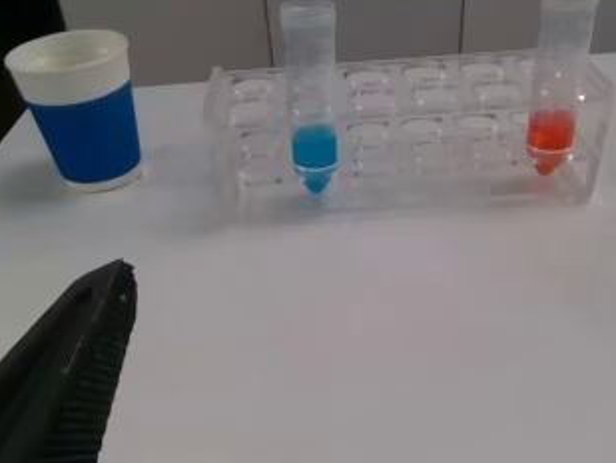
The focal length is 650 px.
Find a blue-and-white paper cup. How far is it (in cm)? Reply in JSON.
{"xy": [72, 70], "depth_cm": 39.3}
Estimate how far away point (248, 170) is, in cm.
40.4
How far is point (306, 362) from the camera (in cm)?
31.7
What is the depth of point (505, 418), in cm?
28.3
